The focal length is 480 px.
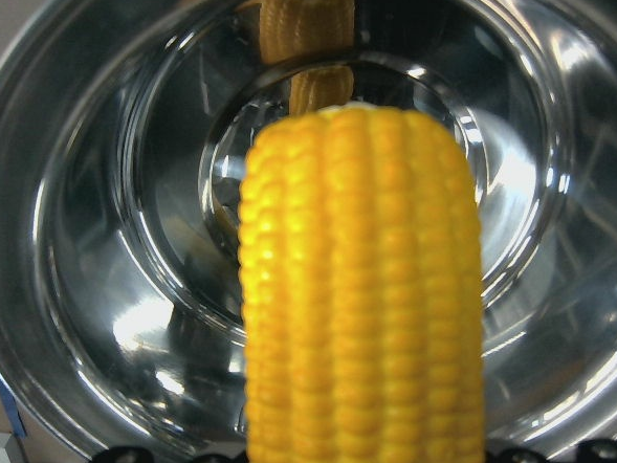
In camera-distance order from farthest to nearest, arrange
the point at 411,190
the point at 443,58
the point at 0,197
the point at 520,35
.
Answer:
1. the point at 443,58
2. the point at 520,35
3. the point at 0,197
4. the point at 411,190

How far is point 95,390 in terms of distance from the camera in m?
0.172

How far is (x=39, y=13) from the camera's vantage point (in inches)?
4.13

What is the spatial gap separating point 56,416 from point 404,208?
0.143 m

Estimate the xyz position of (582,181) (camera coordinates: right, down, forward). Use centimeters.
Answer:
(11.4, -2.1, 19.9)

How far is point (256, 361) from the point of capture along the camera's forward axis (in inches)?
3.85

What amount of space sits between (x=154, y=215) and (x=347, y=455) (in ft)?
0.499

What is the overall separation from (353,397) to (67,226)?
11.6 cm

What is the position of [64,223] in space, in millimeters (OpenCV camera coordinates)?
(-79, -3, 158)

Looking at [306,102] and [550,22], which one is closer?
[550,22]

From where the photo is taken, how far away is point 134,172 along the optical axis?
0.198m

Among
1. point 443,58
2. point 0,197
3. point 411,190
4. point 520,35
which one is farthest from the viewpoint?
point 443,58

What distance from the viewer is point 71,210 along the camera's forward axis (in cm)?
16.0

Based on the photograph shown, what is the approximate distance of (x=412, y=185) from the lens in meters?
0.093

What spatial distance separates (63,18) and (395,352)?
10.0 centimetres

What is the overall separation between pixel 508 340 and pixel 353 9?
16.4 centimetres

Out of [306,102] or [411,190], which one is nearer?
[411,190]

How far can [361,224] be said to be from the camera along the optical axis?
0.091 m

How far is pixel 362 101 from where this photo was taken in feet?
0.672

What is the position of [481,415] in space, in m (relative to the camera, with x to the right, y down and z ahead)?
(0.036, 0.038, 0.100)

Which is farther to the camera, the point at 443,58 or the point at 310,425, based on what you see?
the point at 443,58

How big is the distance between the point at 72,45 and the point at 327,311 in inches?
3.36

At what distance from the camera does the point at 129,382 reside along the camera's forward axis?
186 millimetres
